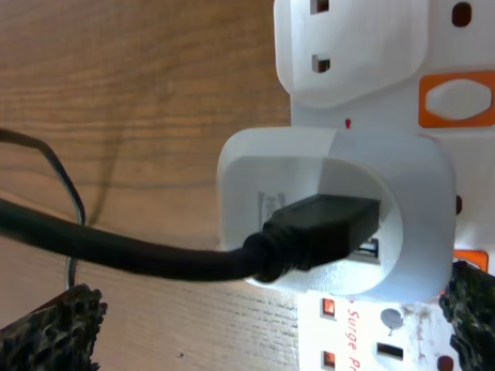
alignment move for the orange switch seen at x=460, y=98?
It needs 5.9cm right and 5.0cm up.
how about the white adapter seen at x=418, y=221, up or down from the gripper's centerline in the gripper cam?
In the picture, up.
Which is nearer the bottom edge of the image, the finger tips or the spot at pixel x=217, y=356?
The spot at pixel x=217, y=356 is closer to the bottom edge than the finger tips.
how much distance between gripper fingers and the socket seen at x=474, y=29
9.8cm.
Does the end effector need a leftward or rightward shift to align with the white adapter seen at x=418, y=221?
The answer is right.
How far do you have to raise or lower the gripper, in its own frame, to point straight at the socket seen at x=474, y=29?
Move the gripper 6.9cm up.
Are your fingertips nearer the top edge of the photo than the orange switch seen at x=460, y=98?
No.
